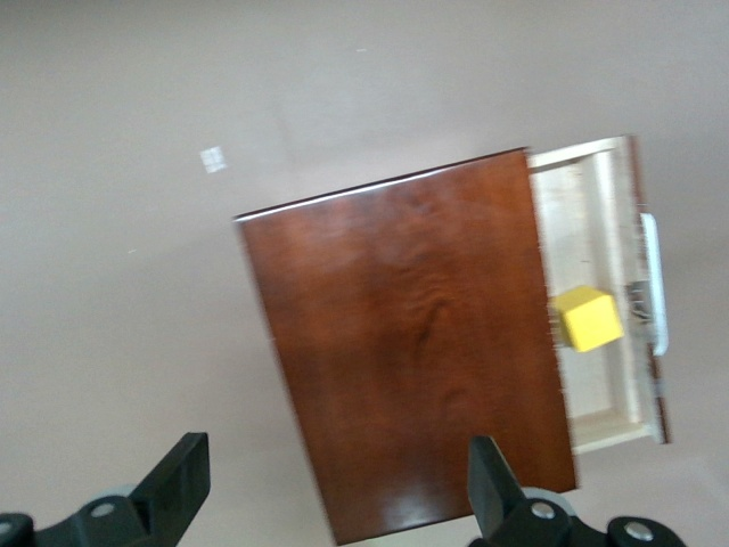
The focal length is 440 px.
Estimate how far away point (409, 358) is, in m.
0.403
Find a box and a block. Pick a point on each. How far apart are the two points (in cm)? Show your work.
Box: pixel (410, 343), depth ≈ 40.0 cm
Block: pixel (588, 317), depth ≈ 45.7 cm
Gap across the image ≈ 19.2 cm
Depth gap = 45.7 − 40.0 = 5.7 cm
Distance = √(gap across the image² + depth gap²) = √(19.2² + 5.7²) = 20.0 cm
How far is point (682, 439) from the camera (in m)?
0.671
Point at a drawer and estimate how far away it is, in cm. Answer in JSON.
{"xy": [592, 205], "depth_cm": 46.4}
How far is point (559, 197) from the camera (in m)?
0.485
